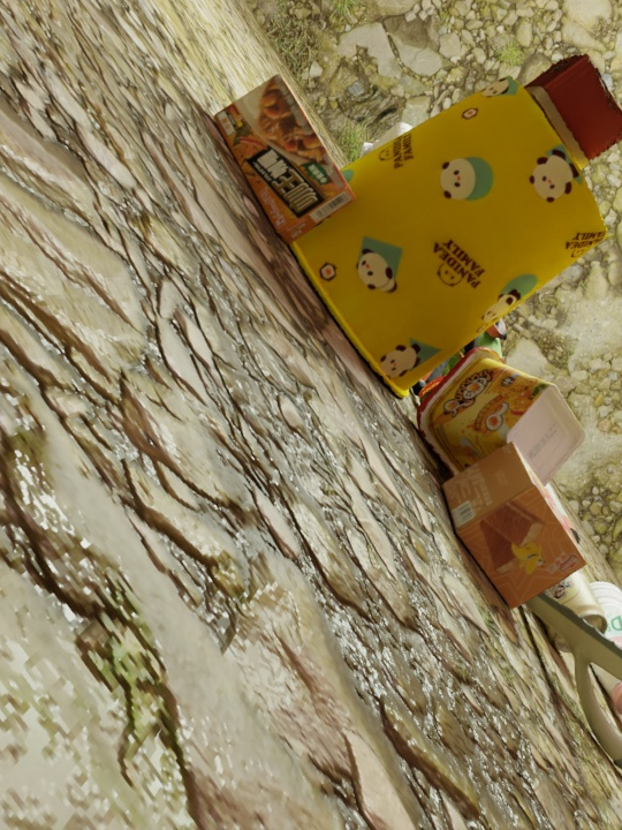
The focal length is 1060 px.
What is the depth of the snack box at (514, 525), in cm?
91.2
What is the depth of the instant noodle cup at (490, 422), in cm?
101.0
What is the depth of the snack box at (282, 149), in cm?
95.2
